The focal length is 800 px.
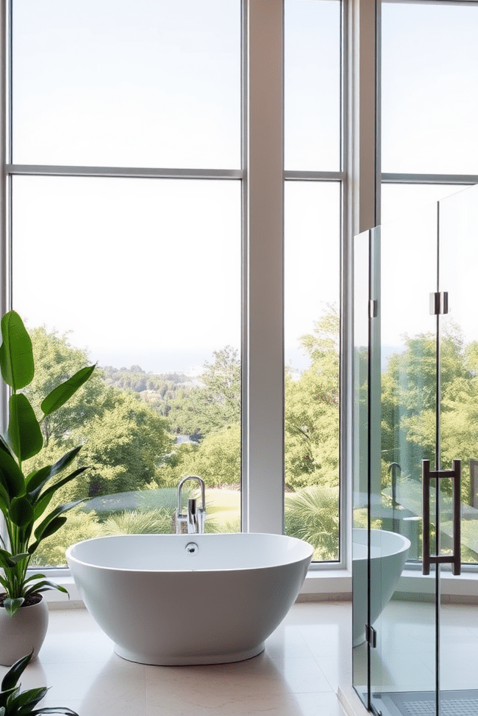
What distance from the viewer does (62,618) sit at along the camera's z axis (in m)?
4.06

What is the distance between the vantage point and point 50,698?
307cm

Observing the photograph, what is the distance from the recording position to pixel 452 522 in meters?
2.16

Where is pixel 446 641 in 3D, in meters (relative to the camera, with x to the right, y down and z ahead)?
(0.57, 0.79, 2.21)

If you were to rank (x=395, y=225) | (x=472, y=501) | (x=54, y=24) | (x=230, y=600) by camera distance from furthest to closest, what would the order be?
(x=54, y=24) → (x=230, y=600) → (x=395, y=225) → (x=472, y=501)

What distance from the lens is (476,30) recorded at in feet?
8.05

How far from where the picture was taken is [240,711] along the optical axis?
3.00 meters

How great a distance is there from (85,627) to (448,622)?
7.46ft

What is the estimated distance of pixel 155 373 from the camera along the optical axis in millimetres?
4480

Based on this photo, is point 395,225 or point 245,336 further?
point 245,336

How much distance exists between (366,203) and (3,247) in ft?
6.58

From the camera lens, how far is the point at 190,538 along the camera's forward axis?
408 cm

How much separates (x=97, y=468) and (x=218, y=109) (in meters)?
2.12

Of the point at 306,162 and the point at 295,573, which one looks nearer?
the point at 295,573

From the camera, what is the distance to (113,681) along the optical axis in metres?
3.25

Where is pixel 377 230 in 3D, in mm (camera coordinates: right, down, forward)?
(505, -462, 2982)

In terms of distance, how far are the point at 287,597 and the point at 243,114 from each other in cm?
266

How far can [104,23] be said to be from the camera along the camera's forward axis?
449 cm

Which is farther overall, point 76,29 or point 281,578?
point 76,29

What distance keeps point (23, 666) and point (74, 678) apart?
1.30 m

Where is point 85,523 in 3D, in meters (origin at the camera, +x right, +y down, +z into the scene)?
(-0.85, 0.92, 4.39)

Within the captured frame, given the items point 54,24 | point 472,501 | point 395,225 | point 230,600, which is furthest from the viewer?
point 54,24

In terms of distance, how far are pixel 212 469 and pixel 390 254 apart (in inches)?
81.8
